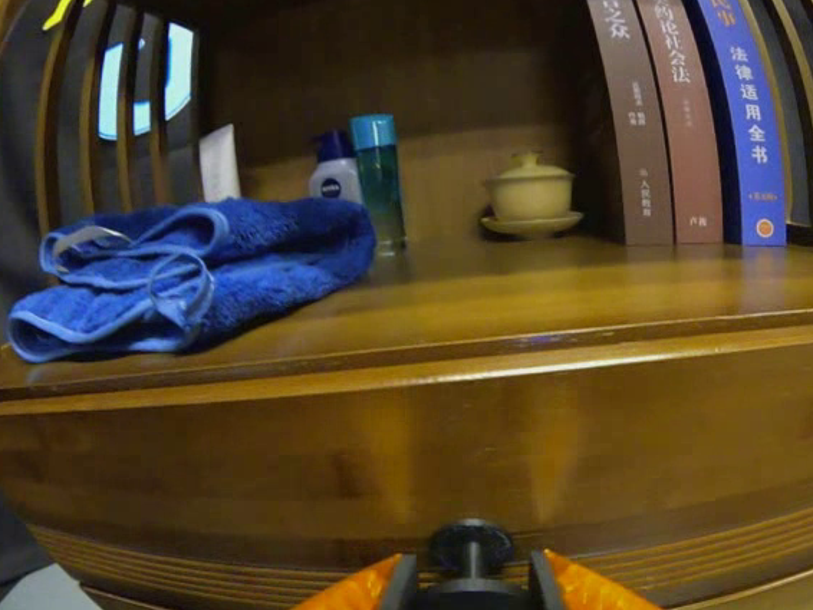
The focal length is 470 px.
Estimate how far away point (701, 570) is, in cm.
14.6
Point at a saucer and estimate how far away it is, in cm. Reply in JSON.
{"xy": [532, 228], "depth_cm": 36.6}
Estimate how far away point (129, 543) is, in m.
0.15
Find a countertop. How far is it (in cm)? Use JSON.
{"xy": [634, 289], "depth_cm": 17.7}
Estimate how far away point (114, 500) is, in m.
0.14
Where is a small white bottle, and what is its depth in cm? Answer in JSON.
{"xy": [333, 172], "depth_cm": 37.8}
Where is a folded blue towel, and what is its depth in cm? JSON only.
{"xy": [190, 273], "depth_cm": 16.8}
